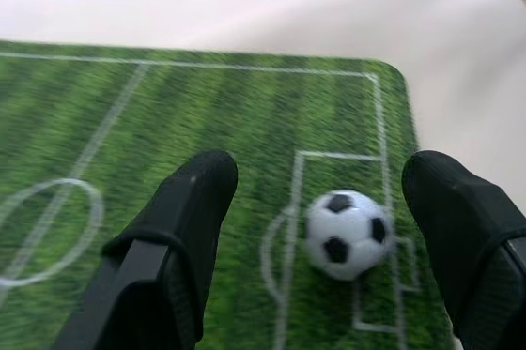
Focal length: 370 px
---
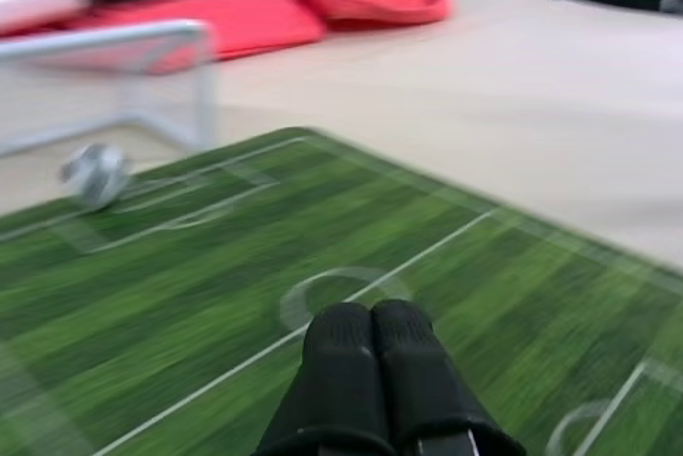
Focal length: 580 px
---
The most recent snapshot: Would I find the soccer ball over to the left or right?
Left
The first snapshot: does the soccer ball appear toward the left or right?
Right
